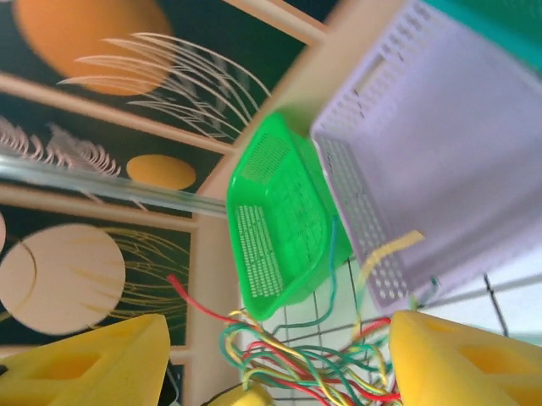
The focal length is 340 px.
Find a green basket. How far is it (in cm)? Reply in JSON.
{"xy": [281, 211], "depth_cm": 75.7}
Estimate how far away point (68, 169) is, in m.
0.84
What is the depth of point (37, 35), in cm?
52.7
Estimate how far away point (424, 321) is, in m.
0.08
